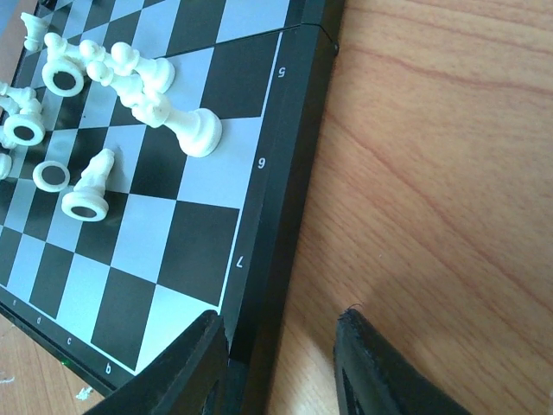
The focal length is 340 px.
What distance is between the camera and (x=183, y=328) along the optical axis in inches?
4.40

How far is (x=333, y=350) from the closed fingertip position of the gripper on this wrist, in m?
0.017

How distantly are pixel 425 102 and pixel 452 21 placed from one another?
2.6cm

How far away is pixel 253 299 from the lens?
10.1 centimetres

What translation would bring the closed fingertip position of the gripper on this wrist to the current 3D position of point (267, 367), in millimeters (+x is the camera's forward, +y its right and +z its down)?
(8, -4, 15)

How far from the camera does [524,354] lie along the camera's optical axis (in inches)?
2.95

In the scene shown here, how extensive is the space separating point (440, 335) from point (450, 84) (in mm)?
69

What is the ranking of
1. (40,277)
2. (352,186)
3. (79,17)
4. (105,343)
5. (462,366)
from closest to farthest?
(462,366), (352,186), (105,343), (40,277), (79,17)

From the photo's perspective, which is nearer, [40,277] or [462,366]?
[462,366]

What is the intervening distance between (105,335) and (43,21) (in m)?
0.243

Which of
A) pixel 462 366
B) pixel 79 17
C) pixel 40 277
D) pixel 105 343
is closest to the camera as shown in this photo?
pixel 462 366

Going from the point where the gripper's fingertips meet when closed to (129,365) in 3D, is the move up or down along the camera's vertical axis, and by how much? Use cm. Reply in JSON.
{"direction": "down", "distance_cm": 2.4}

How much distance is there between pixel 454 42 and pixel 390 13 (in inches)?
1.01

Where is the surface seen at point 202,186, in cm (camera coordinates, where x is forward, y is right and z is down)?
(12.1, -2.6, -0.7)

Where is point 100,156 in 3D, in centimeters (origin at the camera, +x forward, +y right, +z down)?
(15.2, -8.0, -2.3)

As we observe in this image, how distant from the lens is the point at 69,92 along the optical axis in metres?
0.188

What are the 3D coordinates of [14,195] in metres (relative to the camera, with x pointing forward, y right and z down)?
(0.213, -0.167, -0.007)

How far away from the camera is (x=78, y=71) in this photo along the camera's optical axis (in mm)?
184

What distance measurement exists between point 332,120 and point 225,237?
2.10 inches

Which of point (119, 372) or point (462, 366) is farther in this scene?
point (119, 372)

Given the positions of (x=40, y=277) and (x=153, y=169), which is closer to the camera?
(x=153, y=169)

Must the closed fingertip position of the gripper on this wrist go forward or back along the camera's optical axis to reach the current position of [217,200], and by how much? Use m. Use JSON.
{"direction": "forward", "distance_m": 0.020}

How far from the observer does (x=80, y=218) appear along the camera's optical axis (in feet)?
0.482

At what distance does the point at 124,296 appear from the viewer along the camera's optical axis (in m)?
0.132

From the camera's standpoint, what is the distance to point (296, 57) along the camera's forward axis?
0.364ft

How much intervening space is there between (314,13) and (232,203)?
2.71 inches

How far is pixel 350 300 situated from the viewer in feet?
0.325
